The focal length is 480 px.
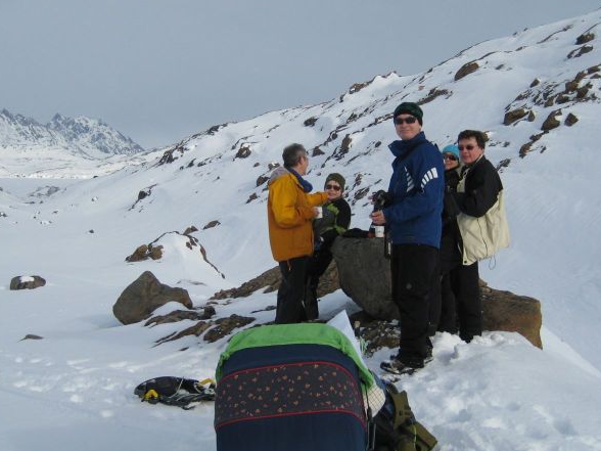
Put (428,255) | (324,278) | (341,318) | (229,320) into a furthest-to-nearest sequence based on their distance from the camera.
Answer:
(324,278) > (229,320) > (428,255) > (341,318)

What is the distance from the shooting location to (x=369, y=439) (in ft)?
10.3

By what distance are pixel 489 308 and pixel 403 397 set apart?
3.28 meters

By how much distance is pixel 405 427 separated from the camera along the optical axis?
130 inches

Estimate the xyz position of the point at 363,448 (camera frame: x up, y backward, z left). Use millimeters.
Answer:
(-1181, -2514, -333)

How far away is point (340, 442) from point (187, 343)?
633cm

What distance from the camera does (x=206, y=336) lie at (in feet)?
26.8

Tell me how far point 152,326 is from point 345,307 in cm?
484

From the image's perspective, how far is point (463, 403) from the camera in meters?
4.20

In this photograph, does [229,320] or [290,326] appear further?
[229,320]

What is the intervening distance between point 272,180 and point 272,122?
240 ft

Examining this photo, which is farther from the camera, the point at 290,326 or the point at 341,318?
the point at 341,318

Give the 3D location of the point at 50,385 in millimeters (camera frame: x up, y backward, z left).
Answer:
(-2242, -6710, 3511)

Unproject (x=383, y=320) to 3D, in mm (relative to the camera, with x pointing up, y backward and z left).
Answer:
(-1335, -6687, -1169)

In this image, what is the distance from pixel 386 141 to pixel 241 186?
54.0 ft

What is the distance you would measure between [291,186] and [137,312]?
7918mm

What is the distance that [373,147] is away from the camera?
3628 centimetres

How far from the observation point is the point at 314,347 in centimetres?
265

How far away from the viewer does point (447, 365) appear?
16.5 ft

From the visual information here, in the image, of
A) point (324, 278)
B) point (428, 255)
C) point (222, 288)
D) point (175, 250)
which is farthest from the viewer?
point (175, 250)

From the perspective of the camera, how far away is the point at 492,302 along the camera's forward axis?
6.35m

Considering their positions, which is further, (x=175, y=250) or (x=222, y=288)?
(x=175, y=250)

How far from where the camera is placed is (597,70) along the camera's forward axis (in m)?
26.6
